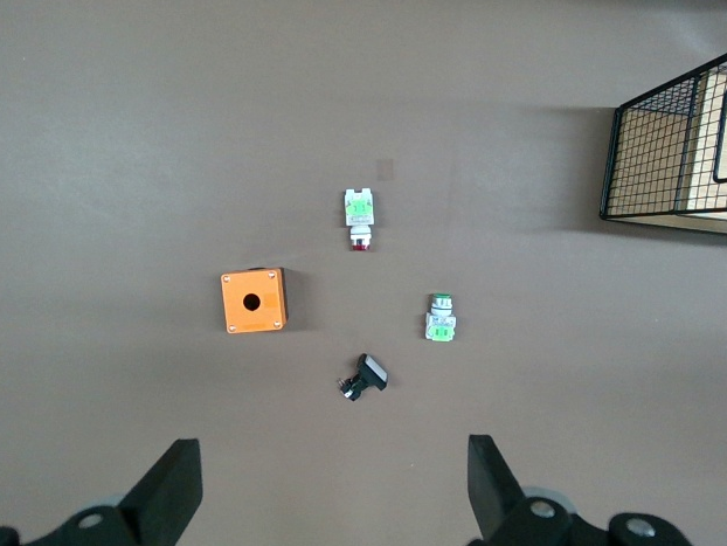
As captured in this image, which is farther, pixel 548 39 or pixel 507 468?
pixel 548 39

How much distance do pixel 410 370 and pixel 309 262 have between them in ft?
0.694

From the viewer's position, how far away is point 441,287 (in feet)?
2.106

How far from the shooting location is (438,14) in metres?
0.610

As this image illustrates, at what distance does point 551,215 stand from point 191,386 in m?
0.566

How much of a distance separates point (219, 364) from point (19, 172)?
1.225ft

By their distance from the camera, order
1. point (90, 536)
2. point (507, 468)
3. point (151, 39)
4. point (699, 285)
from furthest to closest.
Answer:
point (699, 285) → point (151, 39) → point (507, 468) → point (90, 536)

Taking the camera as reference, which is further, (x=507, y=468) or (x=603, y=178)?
(x=603, y=178)

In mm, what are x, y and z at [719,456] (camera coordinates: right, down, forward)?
(540, 278, 677)

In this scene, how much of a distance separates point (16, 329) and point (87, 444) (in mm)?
190

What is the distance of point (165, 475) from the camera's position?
0.124 meters

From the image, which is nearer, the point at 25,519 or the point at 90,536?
the point at 90,536

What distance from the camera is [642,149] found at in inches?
23.36

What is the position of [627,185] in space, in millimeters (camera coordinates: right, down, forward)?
(358, -119, 610)

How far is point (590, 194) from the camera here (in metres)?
0.637

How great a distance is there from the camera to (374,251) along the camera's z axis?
635mm

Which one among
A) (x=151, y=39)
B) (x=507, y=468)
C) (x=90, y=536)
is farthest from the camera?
(x=151, y=39)

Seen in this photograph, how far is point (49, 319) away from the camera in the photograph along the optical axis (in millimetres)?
629

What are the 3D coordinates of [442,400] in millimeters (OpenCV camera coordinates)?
(115, 185, 656)

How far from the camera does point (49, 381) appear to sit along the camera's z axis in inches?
25.06

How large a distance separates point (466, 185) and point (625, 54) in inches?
11.20

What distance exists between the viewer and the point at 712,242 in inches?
25.51

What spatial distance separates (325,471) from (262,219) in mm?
377
